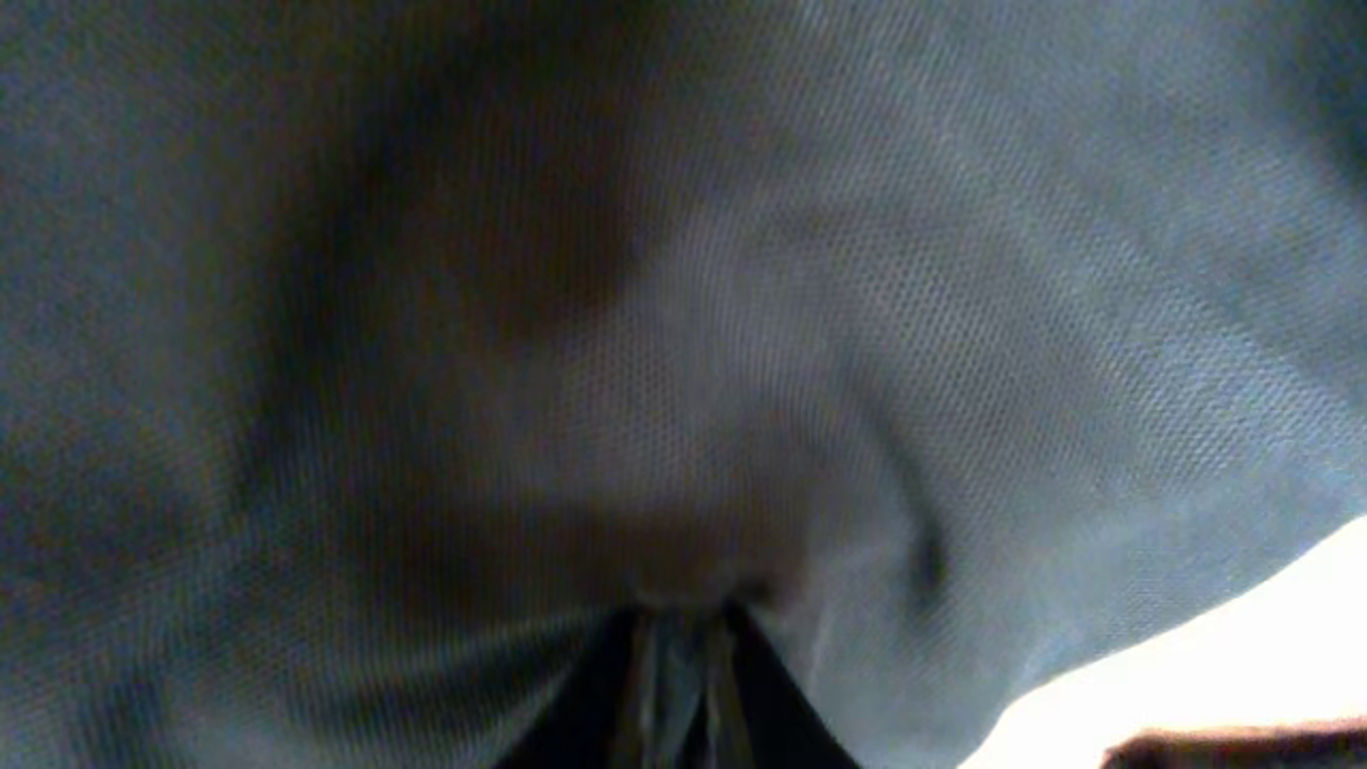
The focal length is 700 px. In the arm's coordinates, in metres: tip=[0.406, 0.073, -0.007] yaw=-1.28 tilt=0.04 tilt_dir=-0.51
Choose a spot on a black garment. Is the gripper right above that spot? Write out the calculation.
Black garment: at (558, 317)
Spot straight below the gripper: (679, 631)
Offset right in the picture: about -0.015 m
Offset up in the picture: about 0.044 m
Picture right, in the arm's axes = (cos(yaw), sin(yaw)) = (cos(-1.28), sin(-1.28)) = (0.287, -0.958)
Picture up, in the arm's axes = (-sin(yaw), cos(yaw)) = (0.958, 0.287)
Move = offset right * picture right + offset up * picture up = -0.015 * (0.287, -0.958) + 0.044 * (0.958, 0.287) = (0.038, 0.027) m
Goal = tip + move = (0.406, 0.073) + (0.038, 0.027) = (0.444, 0.100) m
Distance to move = sqrt(0.038^2 + 0.027^2) = 0.047 m
Lined up (within 0.02 m)? 0.047 >= 0.02, so no
